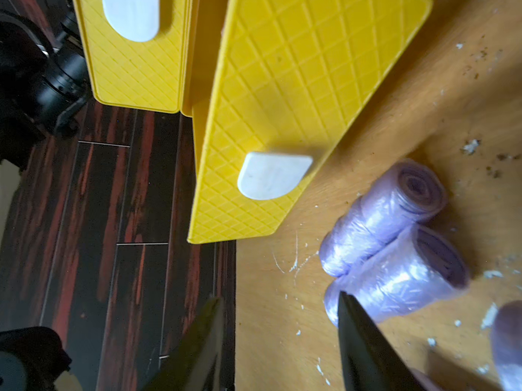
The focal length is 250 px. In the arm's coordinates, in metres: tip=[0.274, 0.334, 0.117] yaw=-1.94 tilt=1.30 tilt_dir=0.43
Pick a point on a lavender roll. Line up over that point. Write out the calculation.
Lavender roll: pixel (400, 279)
Going straight down, the gripper lands at: (438, 295)
Error right in the image ≈ -0.015 m
Error up in the image ≈ 0.006 m
Image right, in the arm's axes = (cos(yaw), sin(yaw)) = (cos(-1.94), sin(-1.94)) = (-0.361, -0.933)
Image up, in the arm's axes = (-sin(yaw), cos(yaw)) = (0.933, -0.361)
Move = error right * image right + error up * image up = -0.015 * (-0.361, -0.933) + 0.006 * (0.933, -0.361) = (0.011, 0.012) m
New position = tip + move = (0.274, 0.334) + (0.011, 0.012) = (0.285, 0.346) m
Length of the move = sqrt(0.011^2 + 0.012^2) = 0.016 m
Lined up already (within 0.02 m)? 0.016 < 0.02, so yes
